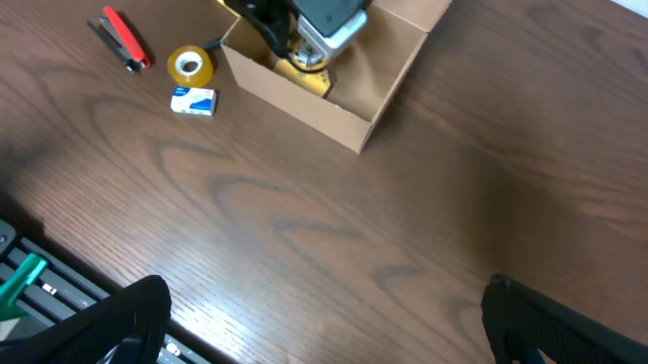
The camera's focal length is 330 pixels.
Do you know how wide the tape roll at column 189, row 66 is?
about 5.7 centimetres
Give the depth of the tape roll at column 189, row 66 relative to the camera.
about 44.6 centimetres
